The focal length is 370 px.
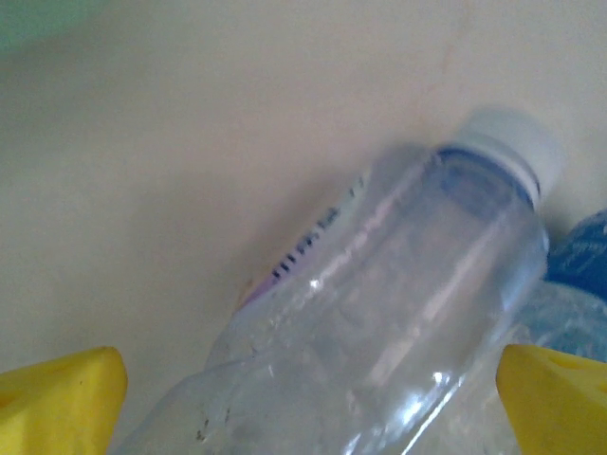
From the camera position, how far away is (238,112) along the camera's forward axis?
11.7 cm

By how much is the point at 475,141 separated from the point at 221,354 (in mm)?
120

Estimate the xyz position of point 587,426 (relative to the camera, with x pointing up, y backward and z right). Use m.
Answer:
(-0.035, -0.065, 0.050)

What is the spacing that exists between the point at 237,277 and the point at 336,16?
9.3cm

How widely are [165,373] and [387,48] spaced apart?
131 mm

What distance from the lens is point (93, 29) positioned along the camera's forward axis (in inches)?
4.10

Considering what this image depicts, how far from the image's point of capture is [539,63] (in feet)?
0.49

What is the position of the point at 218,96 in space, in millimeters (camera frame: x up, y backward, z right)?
(41, -115, -26)

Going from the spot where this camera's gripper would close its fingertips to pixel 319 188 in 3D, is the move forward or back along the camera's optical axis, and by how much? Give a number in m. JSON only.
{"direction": "forward", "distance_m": 0.033}

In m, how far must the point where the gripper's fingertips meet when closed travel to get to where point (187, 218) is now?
0.06

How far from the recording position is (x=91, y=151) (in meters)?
0.11

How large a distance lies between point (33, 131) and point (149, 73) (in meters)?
0.04

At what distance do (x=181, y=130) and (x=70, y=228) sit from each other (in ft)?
0.14

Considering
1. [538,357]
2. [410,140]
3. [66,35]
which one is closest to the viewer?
[538,357]

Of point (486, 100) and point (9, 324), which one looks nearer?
point (9, 324)

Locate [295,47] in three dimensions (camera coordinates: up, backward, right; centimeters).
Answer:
(5.9, -12.1, -0.3)

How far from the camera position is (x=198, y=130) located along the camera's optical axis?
0.11 meters

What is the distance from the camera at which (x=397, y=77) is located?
0.435 ft

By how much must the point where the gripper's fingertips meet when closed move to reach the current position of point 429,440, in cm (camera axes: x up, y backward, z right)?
(-4.9, -5.2, 4.8)

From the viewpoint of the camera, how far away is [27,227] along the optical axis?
0.336 ft

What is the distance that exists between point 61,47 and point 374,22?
3.85 inches

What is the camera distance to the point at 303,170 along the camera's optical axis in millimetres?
125

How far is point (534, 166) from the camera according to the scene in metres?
0.15

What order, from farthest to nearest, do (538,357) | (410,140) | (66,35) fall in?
(410,140) → (66,35) → (538,357)

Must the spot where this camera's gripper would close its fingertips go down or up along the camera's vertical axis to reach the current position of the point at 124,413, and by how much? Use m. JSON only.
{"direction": "down", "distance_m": 0.022}

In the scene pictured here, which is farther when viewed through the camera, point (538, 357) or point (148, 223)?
point (148, 223)

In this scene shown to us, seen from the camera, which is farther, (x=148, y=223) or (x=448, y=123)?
(x=448, y=123)
